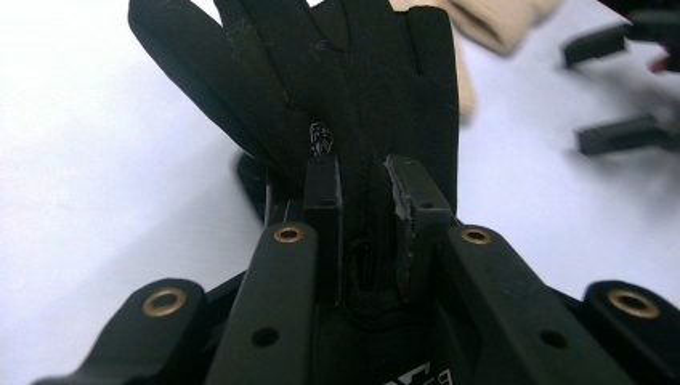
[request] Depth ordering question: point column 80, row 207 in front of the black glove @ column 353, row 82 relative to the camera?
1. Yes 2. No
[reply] 2
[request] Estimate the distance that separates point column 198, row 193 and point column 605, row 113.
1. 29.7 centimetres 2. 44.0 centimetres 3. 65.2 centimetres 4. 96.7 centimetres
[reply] 1
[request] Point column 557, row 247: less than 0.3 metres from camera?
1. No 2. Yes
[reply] 2
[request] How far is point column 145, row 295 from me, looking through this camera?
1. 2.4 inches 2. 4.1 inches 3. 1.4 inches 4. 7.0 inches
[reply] 1
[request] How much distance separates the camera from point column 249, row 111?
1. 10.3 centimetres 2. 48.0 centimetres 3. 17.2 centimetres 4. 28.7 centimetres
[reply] 1
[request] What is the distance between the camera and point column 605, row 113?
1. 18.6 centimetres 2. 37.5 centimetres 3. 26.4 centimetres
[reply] 3
